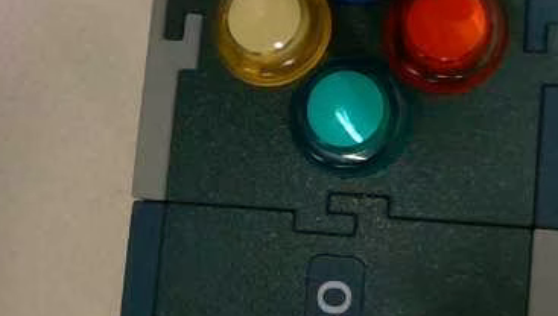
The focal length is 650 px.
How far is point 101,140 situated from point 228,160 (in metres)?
0.123

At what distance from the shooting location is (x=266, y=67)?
0.177 metres

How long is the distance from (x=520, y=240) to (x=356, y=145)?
0.157 feet

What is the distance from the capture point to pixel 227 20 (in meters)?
0.177

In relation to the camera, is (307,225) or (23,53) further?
(23,53)

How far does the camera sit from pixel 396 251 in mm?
163

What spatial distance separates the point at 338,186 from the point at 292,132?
0.019 m

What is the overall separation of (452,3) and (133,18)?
0.169m

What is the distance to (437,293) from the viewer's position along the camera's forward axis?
15.8 centimetres

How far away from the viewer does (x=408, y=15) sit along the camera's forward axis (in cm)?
16.4

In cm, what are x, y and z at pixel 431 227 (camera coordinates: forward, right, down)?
(16.1, 3.9, 1.8)

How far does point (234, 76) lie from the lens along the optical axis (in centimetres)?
18.3

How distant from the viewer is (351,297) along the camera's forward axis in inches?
6.43

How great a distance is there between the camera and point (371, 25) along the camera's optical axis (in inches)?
6.89

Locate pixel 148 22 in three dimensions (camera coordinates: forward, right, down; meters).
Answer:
(0.291, -0.053, -0.056)

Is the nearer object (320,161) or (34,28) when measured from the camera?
(320,161)

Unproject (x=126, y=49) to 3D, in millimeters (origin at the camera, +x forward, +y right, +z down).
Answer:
(291, -62, -45)

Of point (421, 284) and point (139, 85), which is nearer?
point (421, 284)

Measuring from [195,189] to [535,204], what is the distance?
0.295 ft

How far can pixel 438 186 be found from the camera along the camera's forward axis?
0.533 ft
